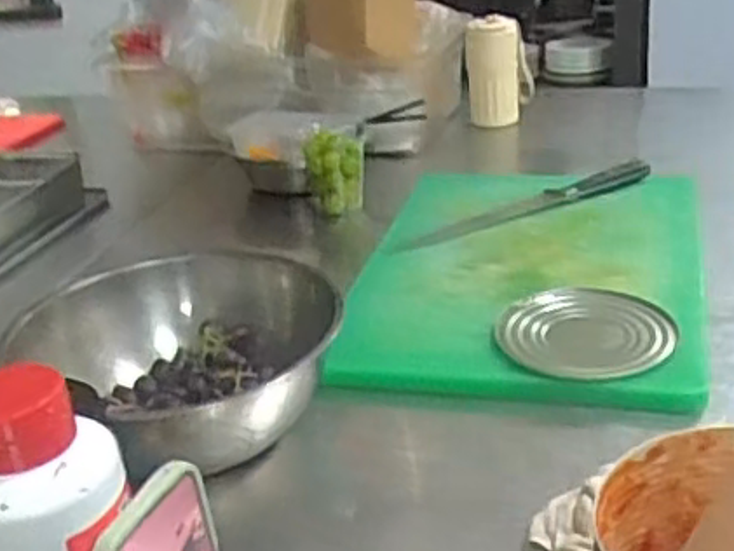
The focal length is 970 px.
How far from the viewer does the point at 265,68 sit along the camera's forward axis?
4.410 ft

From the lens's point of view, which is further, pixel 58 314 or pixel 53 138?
pixel 53 138

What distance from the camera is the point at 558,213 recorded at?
3.535 ft

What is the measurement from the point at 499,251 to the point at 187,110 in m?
0.602

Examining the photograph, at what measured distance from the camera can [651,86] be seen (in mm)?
1545

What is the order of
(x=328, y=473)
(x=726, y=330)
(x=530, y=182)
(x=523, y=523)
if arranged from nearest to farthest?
(x=523, y=523) < (x=328, y=473) < (x=726, y=330) < (x=530, y=182)

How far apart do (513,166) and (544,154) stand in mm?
60

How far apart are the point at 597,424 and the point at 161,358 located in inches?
14.78

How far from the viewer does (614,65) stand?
88.15 inches

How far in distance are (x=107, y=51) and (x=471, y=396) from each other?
0.912m

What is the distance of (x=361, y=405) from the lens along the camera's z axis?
0.810 m

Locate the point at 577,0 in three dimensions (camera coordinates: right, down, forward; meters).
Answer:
(0.583, -0.758, 2.706)

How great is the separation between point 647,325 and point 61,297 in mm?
500

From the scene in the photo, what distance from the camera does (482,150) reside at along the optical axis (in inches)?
57.56

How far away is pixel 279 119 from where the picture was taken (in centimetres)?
134.0

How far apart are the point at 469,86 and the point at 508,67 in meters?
0.068

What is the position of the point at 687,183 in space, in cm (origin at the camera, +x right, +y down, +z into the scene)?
(36.9, -10.5, 112.0)

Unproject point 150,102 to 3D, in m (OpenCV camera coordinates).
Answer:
(-0.310, -0.249, 1.410)

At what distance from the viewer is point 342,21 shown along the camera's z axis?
4.532 feet

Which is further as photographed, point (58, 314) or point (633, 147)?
point (633, 147)

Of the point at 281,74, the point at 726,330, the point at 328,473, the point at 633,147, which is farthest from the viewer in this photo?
the point at 633,147

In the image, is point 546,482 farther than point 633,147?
No

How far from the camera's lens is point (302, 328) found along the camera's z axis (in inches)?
32.81
